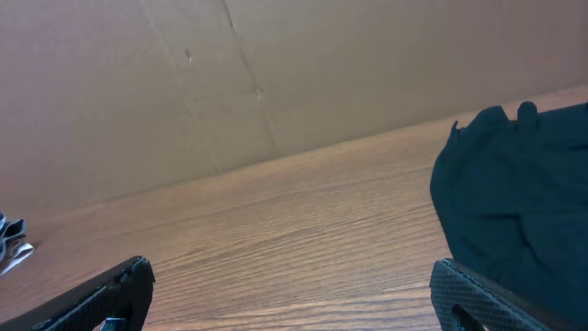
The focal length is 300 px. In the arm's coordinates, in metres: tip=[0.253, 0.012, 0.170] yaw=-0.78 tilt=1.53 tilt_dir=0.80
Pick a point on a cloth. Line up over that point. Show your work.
Cloth: at (509, 182)
Going straight down, the gripper lands: below the picture
Error right in the picture ~ 0.224 m
Error up in the picture ~ 0.246 m
Picture right, in the arm's axes = (cos(yaw), sin(yaw)) = (cos(-0.78), sin(-0.78)) = (0.711, -0.703)
Picture up, in the arm's axes = (-sin(yaw), cos(yaw)) = (0.703, 0.711)
Move = error right * picture right + error up * picture up = 0.224 * (0.711, -0.703) + 0.246 * (0.703, 0.711) = (0.332, 0.017) m
Goal = tip + move = (0.253, 0.012) + (0.332, 0.017) = (0.585, 0.029) m
Length of the move = sqrt(0.332**2 + 0.017**2) = 0.332 m
Lined up to begin with (within 0.02 m)? 0.332 >= 0.02, so no
